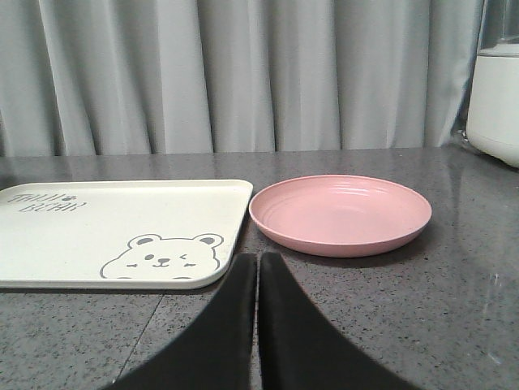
Does the tray at (87,235) show up to the left of the hand in the frame? Yes or no?
=> Yes
In the frame, is the bear drawing to the right or to the left of the pink plate at (332,215)?
=> Left
Can you tell me whether moving the gripper 0.2 meters forward would bring its fingertips beyond the pink plate at (332,215)? Yes or no?
=> No
would the gripper's fingertips end up beyond the tray at (87,235) after going 0.2 meters forward? Yes or no?
=> No
